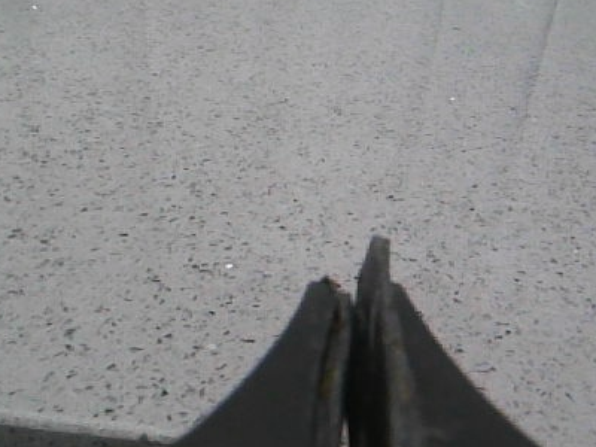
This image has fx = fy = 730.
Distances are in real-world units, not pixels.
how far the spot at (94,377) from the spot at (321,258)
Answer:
About 84 millimetres
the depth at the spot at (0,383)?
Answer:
About 197 millimetres
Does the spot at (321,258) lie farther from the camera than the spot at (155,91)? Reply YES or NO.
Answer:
NO
